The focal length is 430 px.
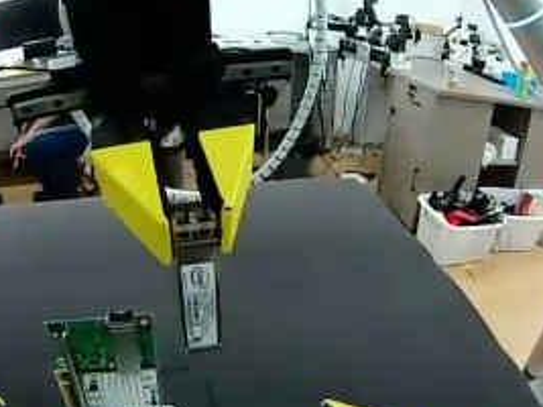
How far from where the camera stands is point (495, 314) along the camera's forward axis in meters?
1.603

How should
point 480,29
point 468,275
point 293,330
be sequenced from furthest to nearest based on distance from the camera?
point 480,29 > point 468,275 > point 293,330

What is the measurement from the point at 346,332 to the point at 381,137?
8.525 ft

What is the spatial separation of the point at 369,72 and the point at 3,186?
95.41 inches

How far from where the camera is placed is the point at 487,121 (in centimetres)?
192.2

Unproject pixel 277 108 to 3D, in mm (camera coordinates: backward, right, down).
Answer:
(-2853, 58, -634)

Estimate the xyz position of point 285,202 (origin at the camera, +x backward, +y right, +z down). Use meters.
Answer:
(-0.682, 0.023, -0.002)

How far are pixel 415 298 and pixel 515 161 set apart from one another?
6.918ft

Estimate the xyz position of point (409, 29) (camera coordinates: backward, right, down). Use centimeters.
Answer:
(-204.9, 76.8, -90.4)

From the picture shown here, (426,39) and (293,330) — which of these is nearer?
(293,330)

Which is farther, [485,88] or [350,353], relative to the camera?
[485,88]

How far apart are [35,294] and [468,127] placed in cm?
198.2

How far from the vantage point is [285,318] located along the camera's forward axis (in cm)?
45.5

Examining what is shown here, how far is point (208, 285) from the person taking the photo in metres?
0.137

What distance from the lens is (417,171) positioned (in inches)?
78.51

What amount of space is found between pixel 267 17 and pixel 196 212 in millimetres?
2924

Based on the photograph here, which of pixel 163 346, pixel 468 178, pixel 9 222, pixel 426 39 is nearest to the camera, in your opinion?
pixel 163 346

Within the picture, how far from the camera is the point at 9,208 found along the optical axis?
0.615 metres

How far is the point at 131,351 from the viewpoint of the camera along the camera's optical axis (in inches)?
9.30

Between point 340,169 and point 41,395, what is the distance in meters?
2.504

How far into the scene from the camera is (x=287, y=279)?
20.20 inches

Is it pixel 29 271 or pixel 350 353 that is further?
pixel 29 271

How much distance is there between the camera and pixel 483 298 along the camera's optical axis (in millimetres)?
1698
